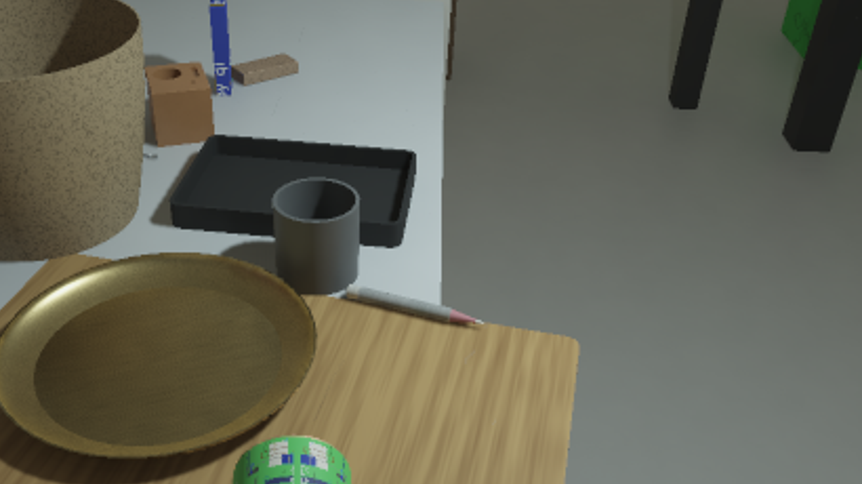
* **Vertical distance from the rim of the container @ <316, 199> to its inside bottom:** 2.5 inches
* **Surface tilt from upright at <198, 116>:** 0 deg
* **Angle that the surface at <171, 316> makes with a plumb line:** 90 deg
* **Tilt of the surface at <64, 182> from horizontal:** 82 deg
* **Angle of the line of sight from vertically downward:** 57 deg
